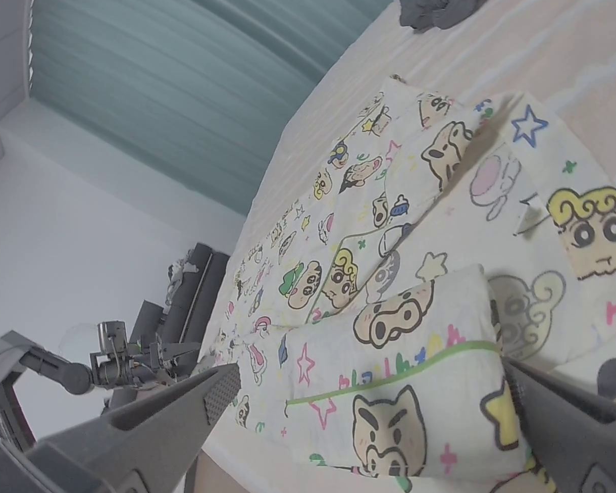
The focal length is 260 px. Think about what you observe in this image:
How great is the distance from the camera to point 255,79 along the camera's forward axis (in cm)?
152.6

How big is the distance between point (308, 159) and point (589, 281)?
0.53 m

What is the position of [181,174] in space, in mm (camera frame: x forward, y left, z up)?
(2314, 1194, 650)

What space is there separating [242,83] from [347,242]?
5.866 ft

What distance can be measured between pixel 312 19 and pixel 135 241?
215.3 centimetres

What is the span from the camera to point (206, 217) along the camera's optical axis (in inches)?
96.04

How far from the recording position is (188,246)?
2339mm

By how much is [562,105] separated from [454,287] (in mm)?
128

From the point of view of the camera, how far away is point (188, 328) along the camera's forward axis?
1930 mm

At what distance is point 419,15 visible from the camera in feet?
0.95

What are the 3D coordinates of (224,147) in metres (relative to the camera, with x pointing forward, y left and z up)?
(2.047, 0.701, 0.793)

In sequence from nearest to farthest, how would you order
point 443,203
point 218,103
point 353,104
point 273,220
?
point 443,203 < point 353,104 < point 273,220 < point 218,103

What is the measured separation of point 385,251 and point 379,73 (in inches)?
15.65

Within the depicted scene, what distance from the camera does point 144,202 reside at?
7.002 ft

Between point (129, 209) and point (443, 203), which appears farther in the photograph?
point (129, 209)

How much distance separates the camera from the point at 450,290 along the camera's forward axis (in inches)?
3.72

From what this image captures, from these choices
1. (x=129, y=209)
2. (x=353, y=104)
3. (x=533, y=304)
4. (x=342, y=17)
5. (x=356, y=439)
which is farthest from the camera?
(x=129, y=209)

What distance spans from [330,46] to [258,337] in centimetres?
159.0

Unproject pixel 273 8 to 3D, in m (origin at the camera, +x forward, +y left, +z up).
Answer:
(1.138, 0.248, 1.305)

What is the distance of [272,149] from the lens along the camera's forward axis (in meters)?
1.99

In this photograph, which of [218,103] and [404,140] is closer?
[404,140]

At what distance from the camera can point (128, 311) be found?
1.97 m

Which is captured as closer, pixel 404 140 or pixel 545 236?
pixel 545 236
